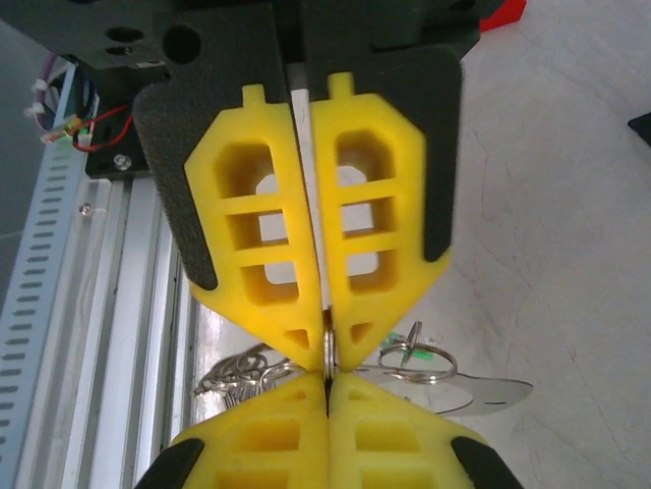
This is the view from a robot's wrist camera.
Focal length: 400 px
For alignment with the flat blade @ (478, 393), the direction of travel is right.
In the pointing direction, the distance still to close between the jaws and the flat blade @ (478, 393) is 12 centimetres.
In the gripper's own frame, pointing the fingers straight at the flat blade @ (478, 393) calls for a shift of 10 centimetres to the right and 13 centimetres down.
